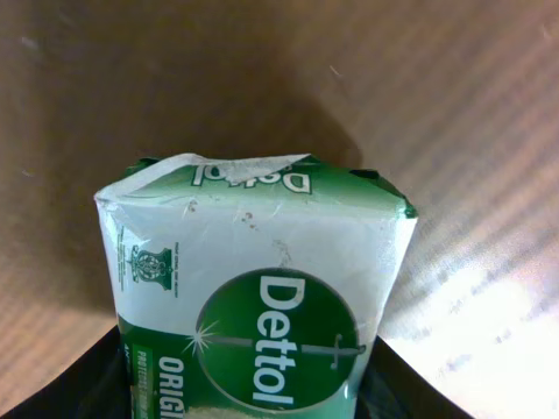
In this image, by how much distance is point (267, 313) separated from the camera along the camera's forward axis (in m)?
0.07

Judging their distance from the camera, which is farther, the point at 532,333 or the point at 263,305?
the point at 532,333

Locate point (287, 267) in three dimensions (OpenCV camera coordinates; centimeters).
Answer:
(0.1, 0.9, 6.2)

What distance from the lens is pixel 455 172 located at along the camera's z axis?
9.0cm

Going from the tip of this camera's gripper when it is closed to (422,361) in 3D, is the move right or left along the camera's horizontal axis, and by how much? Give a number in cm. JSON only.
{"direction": "right", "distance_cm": 4.7}

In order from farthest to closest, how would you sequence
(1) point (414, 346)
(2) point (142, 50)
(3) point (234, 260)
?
(1) point (414, 346)
(2) point (142, 50)
(3) point (234, 260)

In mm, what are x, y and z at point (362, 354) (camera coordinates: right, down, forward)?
(15, 26, 69)

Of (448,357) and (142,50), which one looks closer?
(142,50)

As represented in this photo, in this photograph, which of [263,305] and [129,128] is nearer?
[263,305]

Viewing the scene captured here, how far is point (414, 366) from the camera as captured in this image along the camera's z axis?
0.10 metres

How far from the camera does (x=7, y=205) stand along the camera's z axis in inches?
3.68

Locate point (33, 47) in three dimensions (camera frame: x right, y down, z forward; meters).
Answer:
(-0.057, -0.038, 0.082)

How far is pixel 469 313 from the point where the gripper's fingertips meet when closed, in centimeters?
5.8

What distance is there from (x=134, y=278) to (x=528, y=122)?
0.09m

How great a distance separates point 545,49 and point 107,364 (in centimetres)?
10.7

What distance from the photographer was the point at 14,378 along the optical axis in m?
0.11

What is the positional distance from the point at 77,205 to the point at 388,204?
0.08 metres

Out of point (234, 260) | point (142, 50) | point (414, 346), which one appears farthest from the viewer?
point (414, 346)

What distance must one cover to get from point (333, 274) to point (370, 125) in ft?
0.13

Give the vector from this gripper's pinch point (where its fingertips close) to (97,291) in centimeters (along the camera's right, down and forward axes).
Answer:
(-4.1, -1.2, 0.6)

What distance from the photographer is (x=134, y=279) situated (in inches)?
2.49

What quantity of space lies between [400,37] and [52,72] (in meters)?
0.08

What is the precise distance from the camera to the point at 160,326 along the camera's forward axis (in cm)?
6.6

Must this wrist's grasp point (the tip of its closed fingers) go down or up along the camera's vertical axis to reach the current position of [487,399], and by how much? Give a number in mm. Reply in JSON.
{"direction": "down", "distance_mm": 17}

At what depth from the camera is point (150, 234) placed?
0.06 meters

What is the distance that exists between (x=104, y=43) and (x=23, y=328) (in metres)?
0.09

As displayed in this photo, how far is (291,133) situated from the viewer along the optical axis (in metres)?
0.09
